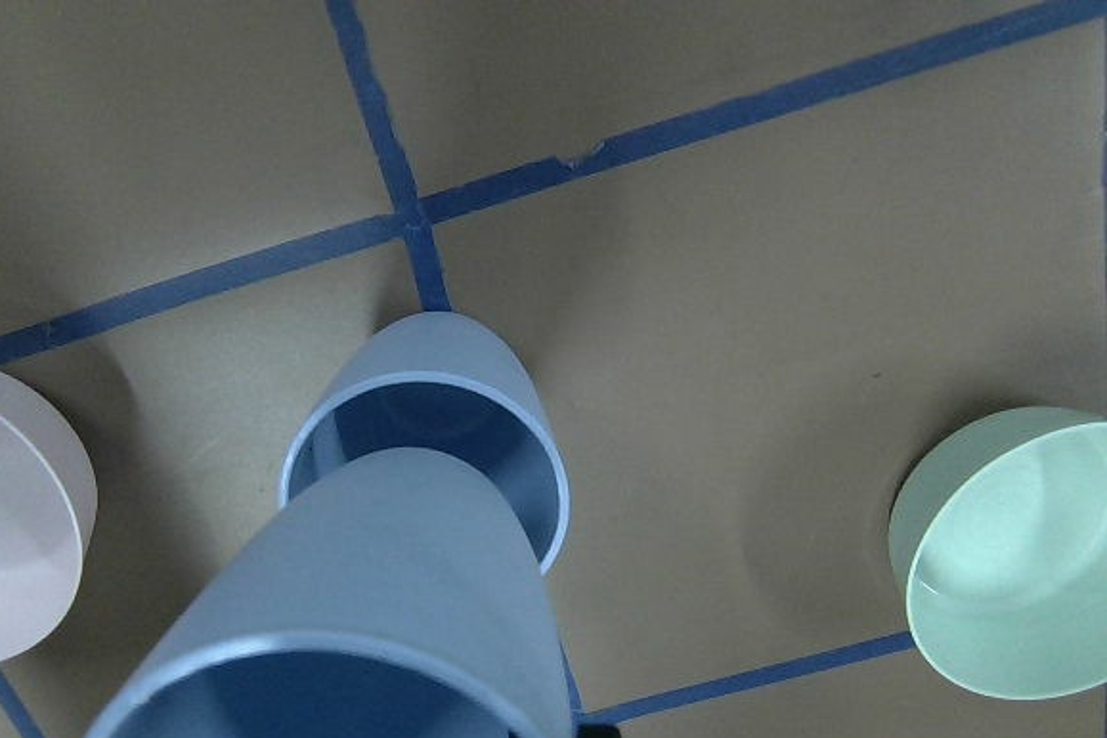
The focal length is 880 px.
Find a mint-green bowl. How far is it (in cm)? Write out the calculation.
Pixel: (1012, 574)
Edge pixels: (997, 413), (997, 696)
Apparent size = 696 - 413 = 283 px
True size: about 11.2 cm
Distance from the camera = focal length * true size / apparent size = 880 * 11.2 / 283 = 34.8 cm
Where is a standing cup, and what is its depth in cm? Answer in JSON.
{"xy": [438, 431], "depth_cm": 32.9}
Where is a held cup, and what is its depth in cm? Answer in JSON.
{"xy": [343, 706], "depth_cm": 21.1}
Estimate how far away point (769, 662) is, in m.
0.39
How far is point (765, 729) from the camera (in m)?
0.41
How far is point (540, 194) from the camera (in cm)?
30.7
